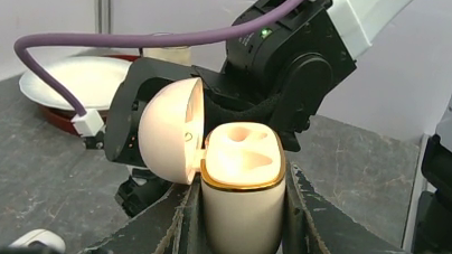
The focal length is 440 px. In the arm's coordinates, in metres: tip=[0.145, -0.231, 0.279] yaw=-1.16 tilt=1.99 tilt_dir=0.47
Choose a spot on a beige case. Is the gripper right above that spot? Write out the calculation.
Beige case: at (241, 160)
Spot straight below the gripper: below the picture
Offset right in the picture ≈ -0.003 m
Offset up in the picture ≈ -0.024 m (measured parallel to the ground, though from here the point appears above the landing spot)
Picture right, in the arm's axes = (cos(yaw), sin(yaw)) = (cos(-1.16), sin(-1.16)) = (0.399, -0.917)
Picture up, in the arm's axes = (-sin(yaw), cos(yaw)) = (0.917, 0.399)
Move = offset right × picture right + offset up × picture up = -0.003 × (0.399, -0.917) + (-0.024) × (0.917, 0.399) = (-0.023, -0.007) m
Goal = tip + move = (0.145, -0.231) + (-0.023, -0.007) = (0.122, -0.238) m
Length of the move = √((-0.023)² + (-0.007)²) = 0.024 m
Lined up (within 0.02 m)? 0.024 ≥ 0.02, so no
